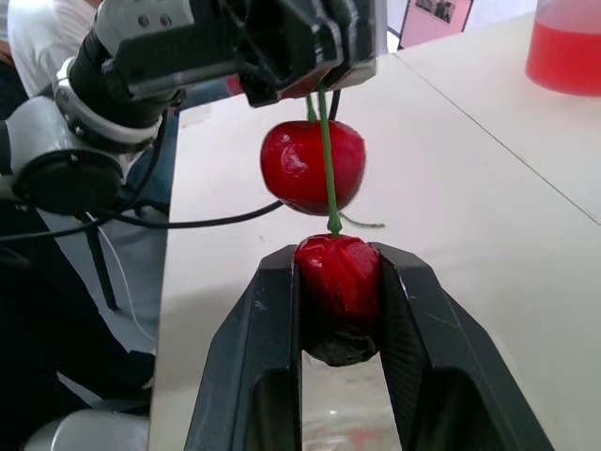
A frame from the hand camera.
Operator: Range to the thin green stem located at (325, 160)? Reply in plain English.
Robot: It's roughly 9.0 centimetres from the lens.
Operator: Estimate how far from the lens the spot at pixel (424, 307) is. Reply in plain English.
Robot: Approximately 6.5 centimetres.
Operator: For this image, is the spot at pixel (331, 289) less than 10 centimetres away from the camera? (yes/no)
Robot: yes
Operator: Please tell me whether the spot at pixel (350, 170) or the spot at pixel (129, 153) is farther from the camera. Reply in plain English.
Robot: The spot at pixel (129, 153) lies farther out.
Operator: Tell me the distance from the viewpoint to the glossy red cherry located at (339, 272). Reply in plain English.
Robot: About 7.8 centimetres from the camera.
